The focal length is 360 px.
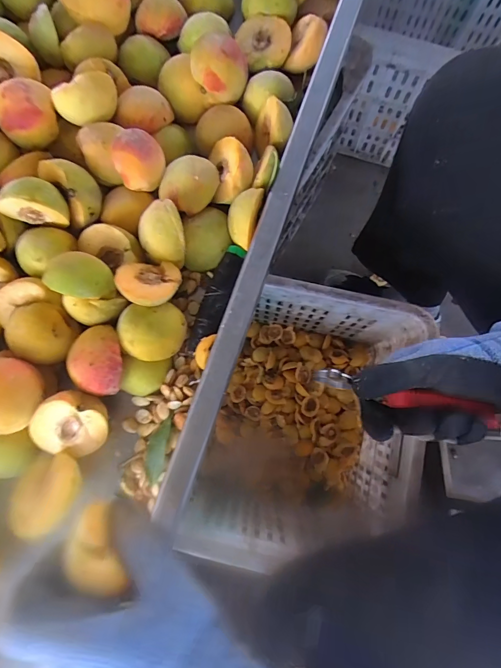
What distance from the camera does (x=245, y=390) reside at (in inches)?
27.68

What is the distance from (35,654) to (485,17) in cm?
119.7

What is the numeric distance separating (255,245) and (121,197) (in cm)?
14.5

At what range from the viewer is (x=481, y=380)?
269mm

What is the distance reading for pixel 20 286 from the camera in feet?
1.030

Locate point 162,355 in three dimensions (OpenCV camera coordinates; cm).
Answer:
(-7.6, 1.8, 31.2)

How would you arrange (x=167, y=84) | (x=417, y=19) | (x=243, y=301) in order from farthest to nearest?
(x=417, y=19)
(x=167, y=84)
(x=243, y=301)

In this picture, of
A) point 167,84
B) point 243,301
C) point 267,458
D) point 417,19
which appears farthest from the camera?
point 417,19

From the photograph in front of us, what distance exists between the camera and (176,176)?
1.069ft

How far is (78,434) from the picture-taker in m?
0.309

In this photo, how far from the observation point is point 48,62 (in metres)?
0.387

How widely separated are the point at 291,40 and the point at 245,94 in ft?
0.265

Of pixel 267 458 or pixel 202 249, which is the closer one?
pixel 202 249

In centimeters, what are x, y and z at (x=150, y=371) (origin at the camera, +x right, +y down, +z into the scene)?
(-8.9, 3.4, 32.0)

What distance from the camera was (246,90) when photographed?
37.9 cm

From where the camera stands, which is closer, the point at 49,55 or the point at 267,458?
the point at 49,55

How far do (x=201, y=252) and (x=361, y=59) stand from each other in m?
0.500

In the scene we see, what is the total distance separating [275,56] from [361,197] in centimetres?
53.3

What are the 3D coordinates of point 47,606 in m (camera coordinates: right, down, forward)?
(-0.104, 0.140, 0.184)

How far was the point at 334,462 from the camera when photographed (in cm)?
66.2

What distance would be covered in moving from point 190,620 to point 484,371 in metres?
0.251

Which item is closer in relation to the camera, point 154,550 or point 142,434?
point 154,550

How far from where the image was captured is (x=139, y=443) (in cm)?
32.7
